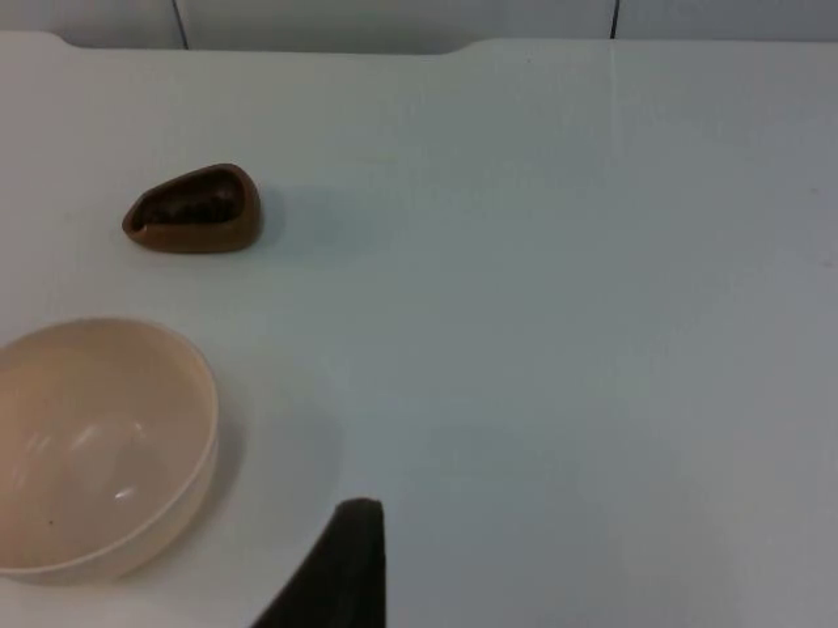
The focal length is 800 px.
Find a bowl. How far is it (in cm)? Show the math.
Position in the image: (98, 445)
Edge pixels: (109, 318), (109, 578)
Size in pixels = 578 - 318 = 260 px
True size ≈ 13.8 cm
Distance from the camera = focal length * true size / size in pixels = 800 * 13.8 / 260 = 42.5 cm
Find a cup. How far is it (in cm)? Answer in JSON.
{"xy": [193, 209], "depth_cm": 56.7}
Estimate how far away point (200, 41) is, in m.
0.771
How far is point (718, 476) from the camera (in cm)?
43.4
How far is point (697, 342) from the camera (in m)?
0.495
